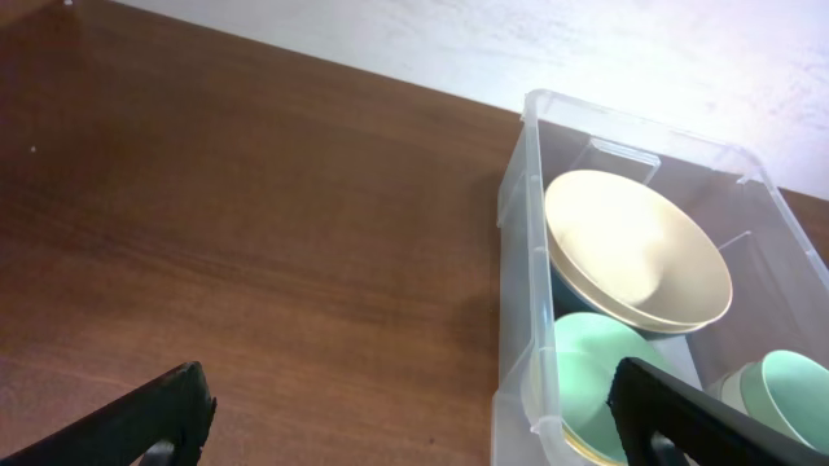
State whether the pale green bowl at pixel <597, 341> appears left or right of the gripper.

right

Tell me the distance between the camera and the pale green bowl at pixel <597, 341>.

36.5 centimeters

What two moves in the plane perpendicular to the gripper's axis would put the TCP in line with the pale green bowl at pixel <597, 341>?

right 16.0 centimeters; down 17.2 centimeters

